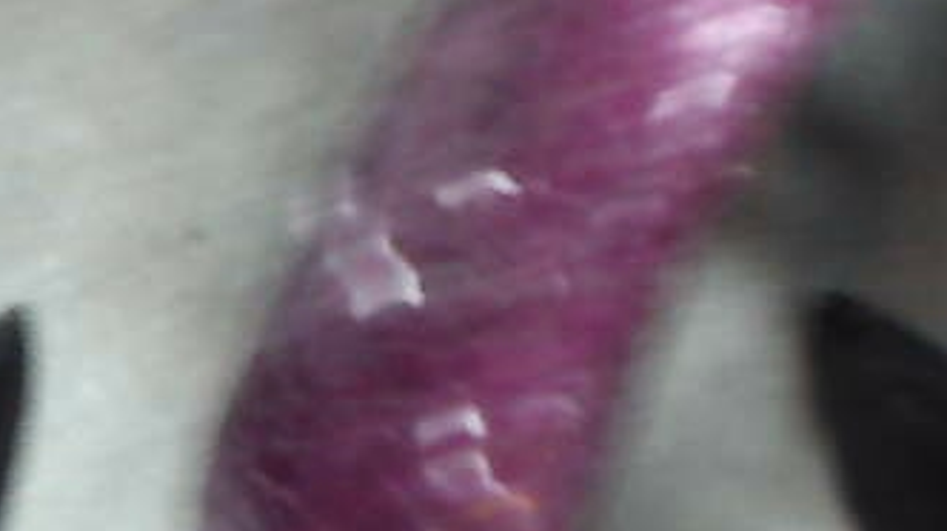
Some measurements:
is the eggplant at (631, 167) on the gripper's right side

yes

